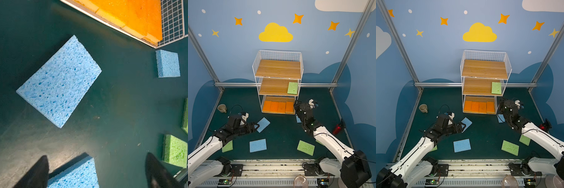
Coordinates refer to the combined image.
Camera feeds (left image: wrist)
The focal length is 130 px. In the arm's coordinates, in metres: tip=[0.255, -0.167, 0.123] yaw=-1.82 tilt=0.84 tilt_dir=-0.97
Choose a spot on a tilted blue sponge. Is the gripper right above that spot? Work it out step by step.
Tilted blue sponge: pixel (59, 80)
Spot straight below the gripper: (48, 134)
Error right in the picture ≈ 0.007 m
Error up in the picture ≈ 0.072 m
Picture right, in the arm's axes = (cos(yaw), sin(yaw)) = (cos(-1.82), sin(-1.82)) = (-0.247, -0.969)
Picture up, in the arm's axes = (-sin(yaw), cos(yaw)) = (0.969, -0.247)
Move = error right * picture right + error up * picture up = 0.007 * (-0.247, -0.969) + 0.072 * (0.969, -0.247) = (0.068, -0.025) m
Goal = tip + move = (0.255, -0.167) + (0.068, -0.025) = (0.323, -0.192) m
Length of the move = sqrt(0.068^2 + (-0.025)^2) = 0.072 m
Lined up (within 0.02 m)? 0.072 >= 0.02, so no
